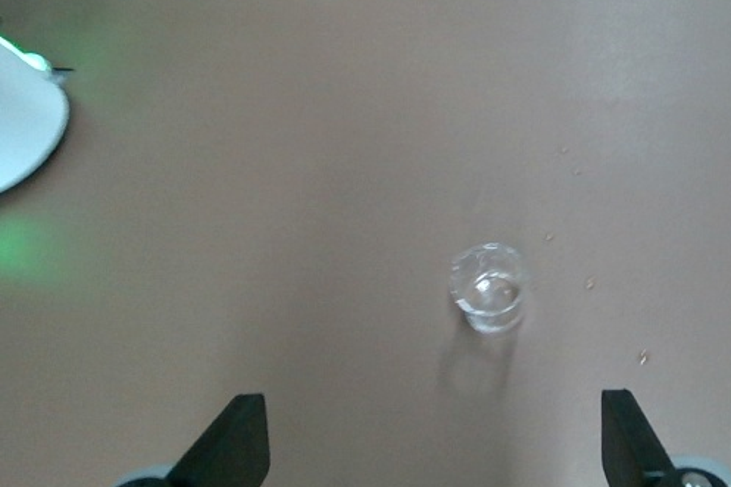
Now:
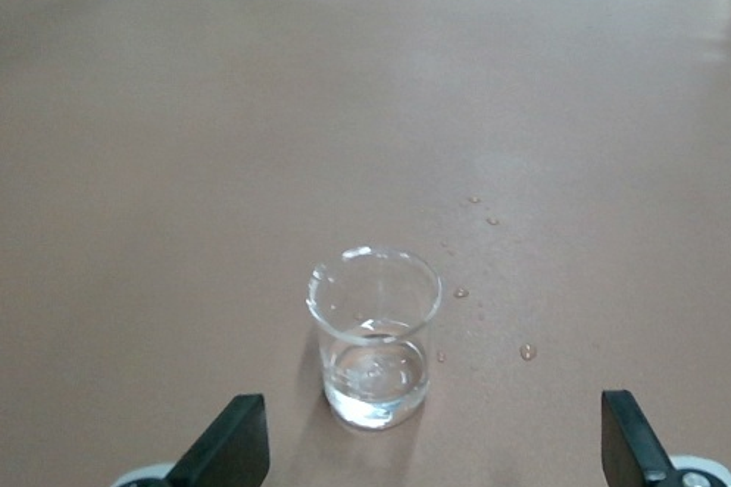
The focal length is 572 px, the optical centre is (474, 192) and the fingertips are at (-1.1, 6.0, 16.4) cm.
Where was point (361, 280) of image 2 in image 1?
[477, 265]
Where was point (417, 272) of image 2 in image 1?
[514, 262]
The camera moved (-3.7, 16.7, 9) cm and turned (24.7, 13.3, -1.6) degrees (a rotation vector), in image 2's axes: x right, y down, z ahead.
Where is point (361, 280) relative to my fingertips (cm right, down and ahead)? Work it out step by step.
Match in image 1: (477, 265)
Lens distortion: small
Without the rotation = (477, 265) rotated by (-24.7, -13.3, 1.6) degrees = (322, 555)
Disparity in y = 555 − 280 = 275 px
Pixels from centre = 555 − 192 = 363 px
Depth = (focal length × move down − pixels from centre × move ahead) / disparity = (572 × 16.7 − 363 × 9) / 275 = (9552.4 − 3267) / 275 = 6285.4 / 275 = 22.9 cm
Right of the camera = (x − centre x) × depth / focal length = (361 − 474) × 22.9 / 572 = -4.5 cm
Down from the camera = (y − centre y) × depth / focal length = (280 − 192) × 22.9 / 572 = 3.5 cm
Offset = (right, down, depth) − fingertips = (-4.5, 3.5, 22.9) − (-1.1, 6.0, 16.4) = (-3.4, -2.5, 6.5) cm
Between the fingers? no
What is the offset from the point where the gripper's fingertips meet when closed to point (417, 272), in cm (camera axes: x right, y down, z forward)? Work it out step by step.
Match in image 1: (514, 262)
Lens distortion: small
Without the rotation = (514, 262) rotated by (-24.7, -13.3, 1.6) degrees = (367, 548)
Disparity in y = 548 − 272 = 276 px
Pixels from centre = 548 − 192 = 356 px
Depth = (focal length × move down − pixels from centre × move ahead) / disparity = (572 × 16.7 − 356 × 9) / 276 = (9552.4 − 3204) / 276 = 6348.4 / 276 = 23.0 cm
Right of the camera = (x − centre x) × depth / focal length = (417 − 474) × 23.0 / 572 = -2.3 cm
Down from the camera = (y − centre y) × depth / focal length = (272 − 192) × 23.0 / 572 = 3.2 cm
Offset = (right, down, depth) − fingertips = (-2.3, 3.2, 23.0) − (-1.1, 6.0, 16.4) = (-1.2, -2.8, 6.6) cm
Between the fingers? no
